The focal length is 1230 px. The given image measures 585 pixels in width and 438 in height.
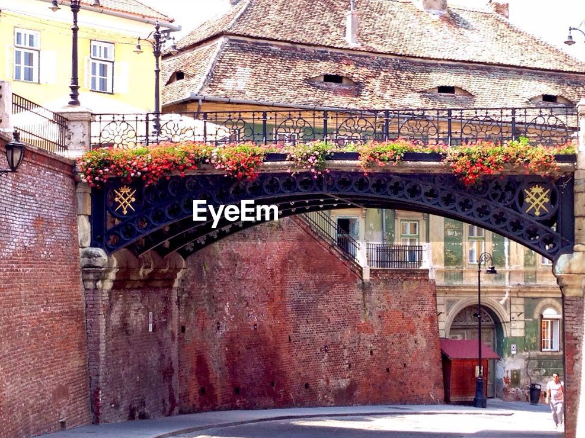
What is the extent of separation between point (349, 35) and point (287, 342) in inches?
536

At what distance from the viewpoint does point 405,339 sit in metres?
40.6

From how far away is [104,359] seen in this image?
25.7m

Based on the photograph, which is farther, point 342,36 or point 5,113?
point 342,36

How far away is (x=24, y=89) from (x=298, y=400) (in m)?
11.8

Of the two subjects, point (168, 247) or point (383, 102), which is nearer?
point (168, 247)

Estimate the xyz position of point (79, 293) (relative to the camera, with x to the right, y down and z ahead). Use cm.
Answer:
(-435, 152, 2518)

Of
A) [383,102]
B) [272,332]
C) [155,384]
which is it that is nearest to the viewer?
[155,384]

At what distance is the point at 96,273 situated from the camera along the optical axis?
25.5 metres

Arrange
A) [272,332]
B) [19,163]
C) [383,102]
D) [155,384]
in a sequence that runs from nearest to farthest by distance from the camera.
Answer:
[19,163]
[155,384]
[272,332]
[383,102]

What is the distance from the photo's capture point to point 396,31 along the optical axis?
46627 millimetres

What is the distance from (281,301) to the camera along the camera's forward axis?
35829 millimetres

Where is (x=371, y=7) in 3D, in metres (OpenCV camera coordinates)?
(3.07, -8.25, 48.02)

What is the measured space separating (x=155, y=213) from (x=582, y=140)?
8.79 metres

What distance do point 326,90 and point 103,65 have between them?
8.62 meters

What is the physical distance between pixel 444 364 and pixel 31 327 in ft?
80.4

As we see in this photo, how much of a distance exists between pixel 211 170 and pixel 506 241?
82.2ft

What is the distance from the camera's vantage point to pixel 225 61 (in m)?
40.5

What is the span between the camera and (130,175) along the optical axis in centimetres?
2468

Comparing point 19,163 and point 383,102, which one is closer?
point 19,163

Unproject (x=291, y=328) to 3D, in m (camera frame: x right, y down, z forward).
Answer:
(-0.02, 3.20, 36.02)

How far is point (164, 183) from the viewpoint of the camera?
25170mm

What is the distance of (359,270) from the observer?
39.1 metres
